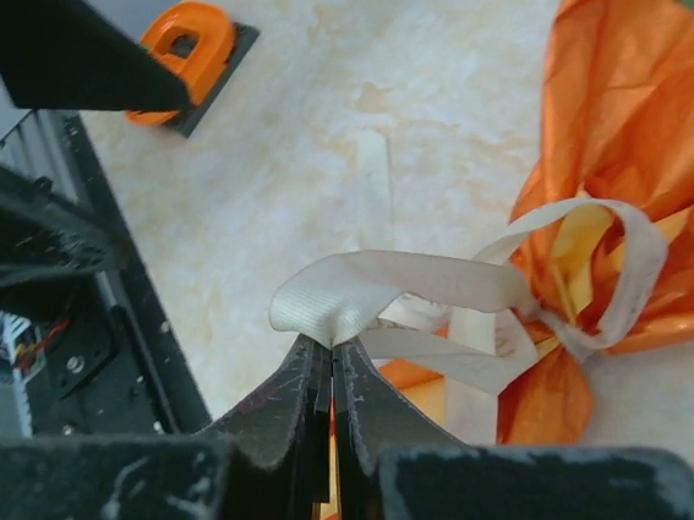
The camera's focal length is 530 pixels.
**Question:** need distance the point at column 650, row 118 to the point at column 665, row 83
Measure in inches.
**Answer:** Roughly 0.8 inches

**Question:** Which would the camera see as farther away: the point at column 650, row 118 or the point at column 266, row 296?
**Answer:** The point at column 266, row 296

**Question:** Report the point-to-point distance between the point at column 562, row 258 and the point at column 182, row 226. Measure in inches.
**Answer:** Roughly 13.0 inches

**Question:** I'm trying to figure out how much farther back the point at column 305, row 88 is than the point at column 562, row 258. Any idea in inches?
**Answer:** Roughly 8.6 inches

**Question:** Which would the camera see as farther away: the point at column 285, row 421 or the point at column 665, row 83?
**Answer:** The point at column 665, row 83

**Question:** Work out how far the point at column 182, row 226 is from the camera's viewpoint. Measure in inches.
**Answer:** Roughly 18.4 inches

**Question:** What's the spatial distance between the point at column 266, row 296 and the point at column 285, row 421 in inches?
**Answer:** Roughly 12.6 inches

